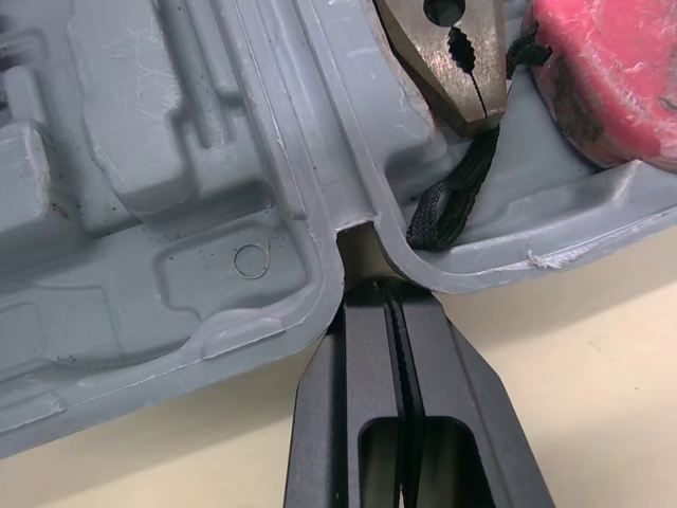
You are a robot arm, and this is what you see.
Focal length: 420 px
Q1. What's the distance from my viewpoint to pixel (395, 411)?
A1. around 6.0 centimetres

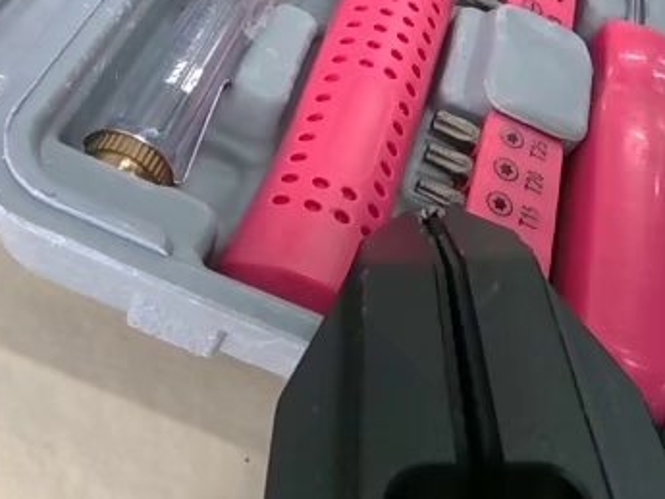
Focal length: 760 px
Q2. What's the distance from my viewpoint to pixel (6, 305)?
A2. around 11.1 centimetres

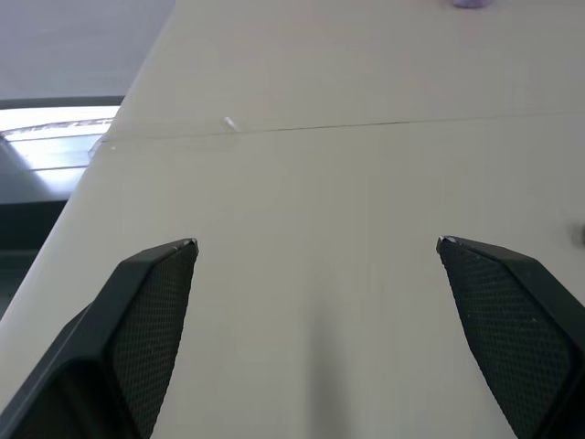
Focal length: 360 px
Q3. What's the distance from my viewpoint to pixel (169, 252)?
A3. around 8.3 centimetres

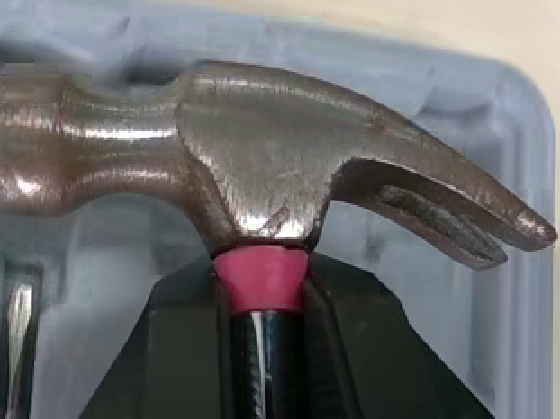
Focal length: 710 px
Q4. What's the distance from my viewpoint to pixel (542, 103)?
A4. around 14.7 centimetres

